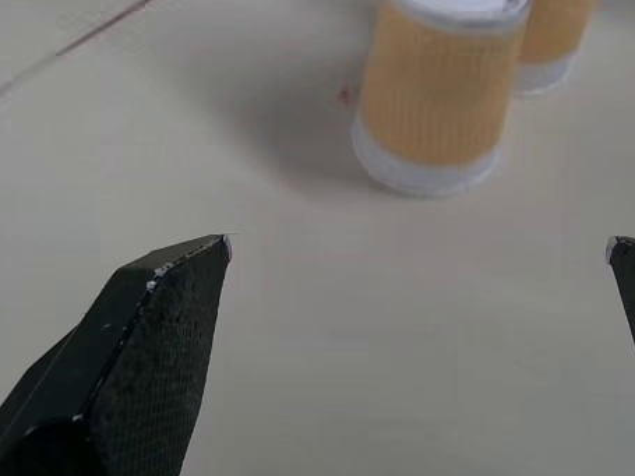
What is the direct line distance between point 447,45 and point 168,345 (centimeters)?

14.9 cm.

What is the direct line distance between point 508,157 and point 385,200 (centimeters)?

6.4 cm.

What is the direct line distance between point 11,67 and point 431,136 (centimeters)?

20.5 cm.

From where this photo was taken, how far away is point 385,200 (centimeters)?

23.5 cm.

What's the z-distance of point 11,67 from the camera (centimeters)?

27.3 cm.

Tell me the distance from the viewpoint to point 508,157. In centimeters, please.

24.8 cm.

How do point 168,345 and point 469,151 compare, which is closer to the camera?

Point 168,345.

